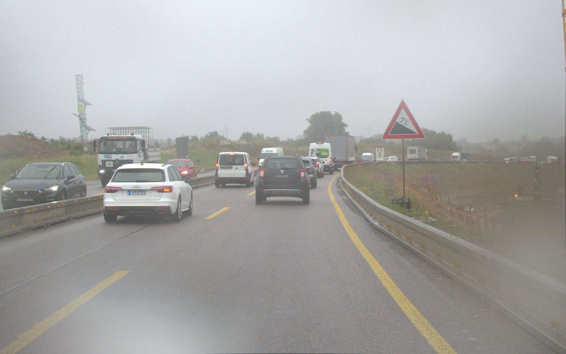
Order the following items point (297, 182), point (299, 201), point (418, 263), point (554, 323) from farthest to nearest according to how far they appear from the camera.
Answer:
1. point (297, 182)
2. point (299, 201)
3. point (418, 263)
4. point (554, 323)

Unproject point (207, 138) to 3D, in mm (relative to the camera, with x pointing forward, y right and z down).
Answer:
(22900, -1674, -778)

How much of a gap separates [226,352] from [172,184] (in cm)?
1504

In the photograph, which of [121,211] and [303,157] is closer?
[121,211]

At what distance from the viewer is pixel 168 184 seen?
2279cm

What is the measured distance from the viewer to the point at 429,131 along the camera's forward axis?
26.9 m

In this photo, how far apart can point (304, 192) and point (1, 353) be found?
24994 mm

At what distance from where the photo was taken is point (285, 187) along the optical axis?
32.8 metres

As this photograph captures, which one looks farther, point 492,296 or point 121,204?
point 121,204

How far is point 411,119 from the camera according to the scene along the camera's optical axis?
2688 cm

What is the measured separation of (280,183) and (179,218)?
33.8 ft

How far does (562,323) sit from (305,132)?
1936 centimetres

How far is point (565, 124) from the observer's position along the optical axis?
26.1 metres

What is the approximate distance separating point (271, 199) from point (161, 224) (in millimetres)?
10730

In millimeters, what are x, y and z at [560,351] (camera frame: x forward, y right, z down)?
(7753, 2146, 1354)

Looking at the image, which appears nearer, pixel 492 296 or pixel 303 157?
pixel 492 296

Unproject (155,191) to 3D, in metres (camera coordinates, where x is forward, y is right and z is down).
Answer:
(22.74, -2.84, 0.40)

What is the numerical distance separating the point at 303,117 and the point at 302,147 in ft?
2.59

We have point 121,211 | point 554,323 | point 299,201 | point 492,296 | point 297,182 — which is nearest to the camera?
point 554,323

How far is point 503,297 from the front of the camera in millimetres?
10220

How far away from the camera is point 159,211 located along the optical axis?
22688 mm

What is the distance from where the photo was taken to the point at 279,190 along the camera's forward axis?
107 ft

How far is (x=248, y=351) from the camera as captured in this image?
8.07m
